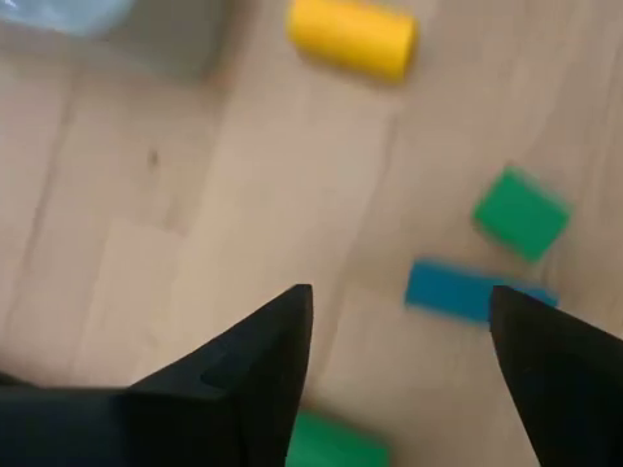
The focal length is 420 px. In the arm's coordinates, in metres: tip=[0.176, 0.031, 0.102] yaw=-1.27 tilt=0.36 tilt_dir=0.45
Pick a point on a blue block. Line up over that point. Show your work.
Blue block: at (449, 289)
Spot straight below the gripper: (394, 275)
Error right in the picture ≈ 0.027 m
Error up in the picture ≈ -0.006 m
Picture right, in the arm's axes = (cos(yaw), sin(yaw)) = (cos(-1.27), sin(-1.27)) = (0.296, -0.955)
Picture up, in the arm's axes = (-sin(yaw), cos(yaw)) = (0.955, 0.296)
Move = error right · picture right + error up · picture up = 0.027 · (0.296, -0.955) + (-0.006) · (0.955, 0.296) = (0.002, -0.028) m
Target = tip + move = (0.176, 0.031) + (0.002, -0.028) = (0.178, 0.003) m
Length of the move = √(0.002² + (-0.028)²) = 0.028 m
Already lined up (within 0.02 m)? 0.028 ≥ 0.02, so no
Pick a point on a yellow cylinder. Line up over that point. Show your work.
Yellow cylinder: at (360, 34)
Spot straight below the gripper: (394, 275)
Error right in the picture ≈ -0.016 m
Error up in the picture ≈ 0.115 m
Picture right, in the arm's axes = (cos(yaw), sin(yaw)) = (cos(-1.27), sin(-1.27)) = (0.296, -0.955)
Picture up, in the arm's axes = (-sin(yaw), cos(yaw)) = (0.955, 0.296)
Move = error right · picture right + error up · picture up = -0.016 · (0.296, -0.955) + 0.115 · (0.955, 0.296) = (0.105, 0.049) m
Target = tip + move = (0.176, 0.031) + (0.105, 0.049) = (0.281, 0.080) m
Length of the move = √(0.105² + 0.049²) = 0.116 m
Already lined up (within 0.02 m)? 0.116 ≥ 0.02, so no
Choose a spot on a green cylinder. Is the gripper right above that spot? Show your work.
Green cylinder: at (327, 445)
Spot straight below the gripper: (394, 275)
Error right in the picture ≈ -0.034 m
Error up in the picture ≈ -0.085 m
Picture right, in the arm's axes = (cos(yaw), sin(yaw)) = (cos(-1.27), sin(-1.27)) = (0.296, -0.955)
Picture up, in the arm's axes = (-sin(yaw), cos(yaw)) = (0.955, 0.296)
Move = error right · picture right + error up · picture up = -0.034 · (0.296, -0.955) + (-0.085) · (0.955, 0.296) = (-0.091, 0.007) m
Target = tip + move = (0.176, 0.031) + (-0.091, 0.007) = (0.085, 0.038) m
Length of the move = √((-0.091)² + 0.007²) = 0.091 m
Lined up (within 0.02 m)? 0.091 ≥ 0.02, so no
